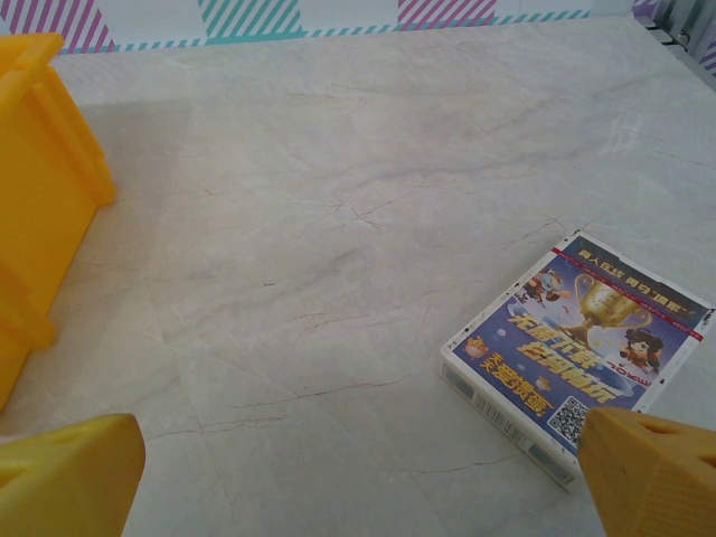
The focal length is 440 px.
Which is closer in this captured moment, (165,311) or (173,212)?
(165,311)

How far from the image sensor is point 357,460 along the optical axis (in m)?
0.152

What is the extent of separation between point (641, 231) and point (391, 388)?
149 millimetres

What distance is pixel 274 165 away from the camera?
259mm

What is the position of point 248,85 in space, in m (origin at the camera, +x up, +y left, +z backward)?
(0.135, 0.076, -0.320)

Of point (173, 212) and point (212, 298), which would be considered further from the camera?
point (173, 212)

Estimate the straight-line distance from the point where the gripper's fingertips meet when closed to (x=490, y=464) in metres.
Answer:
0.078

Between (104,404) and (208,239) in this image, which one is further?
(208,239)

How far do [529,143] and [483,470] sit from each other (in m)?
0.192

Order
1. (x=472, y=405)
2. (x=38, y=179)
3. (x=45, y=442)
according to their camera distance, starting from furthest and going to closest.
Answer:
1. (x=38, y=179)
2. (x=472, y=405)
3. (x=45, y=442)

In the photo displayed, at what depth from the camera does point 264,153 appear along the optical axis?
0.267 m

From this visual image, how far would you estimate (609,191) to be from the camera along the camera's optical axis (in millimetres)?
231

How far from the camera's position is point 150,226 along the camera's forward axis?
0.231 m

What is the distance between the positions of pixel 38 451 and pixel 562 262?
0.586 feet

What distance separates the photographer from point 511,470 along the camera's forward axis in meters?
0.147

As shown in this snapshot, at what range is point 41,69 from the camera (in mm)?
190

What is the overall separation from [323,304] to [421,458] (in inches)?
2.95

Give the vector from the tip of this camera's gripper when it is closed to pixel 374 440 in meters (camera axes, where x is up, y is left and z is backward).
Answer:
(-0.025, -0.006, -0.063)

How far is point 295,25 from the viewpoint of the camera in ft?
1.271

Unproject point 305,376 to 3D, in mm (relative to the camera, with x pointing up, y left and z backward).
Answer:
(-42, 18, -173)

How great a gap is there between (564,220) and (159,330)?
0.199 metres

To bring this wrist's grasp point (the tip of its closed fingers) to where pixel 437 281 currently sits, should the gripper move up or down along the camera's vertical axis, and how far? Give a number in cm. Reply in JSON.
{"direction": "up", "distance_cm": 3.0}

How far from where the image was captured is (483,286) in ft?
0.643

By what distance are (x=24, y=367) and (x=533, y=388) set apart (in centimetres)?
19.9

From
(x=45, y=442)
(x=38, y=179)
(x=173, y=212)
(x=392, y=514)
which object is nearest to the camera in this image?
(x=45, y=442)

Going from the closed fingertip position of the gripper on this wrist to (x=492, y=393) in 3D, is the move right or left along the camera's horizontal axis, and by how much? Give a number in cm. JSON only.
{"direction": "right", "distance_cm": 4.5}

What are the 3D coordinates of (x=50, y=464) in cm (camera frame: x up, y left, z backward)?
(-3.1, 4.8, -6.9)
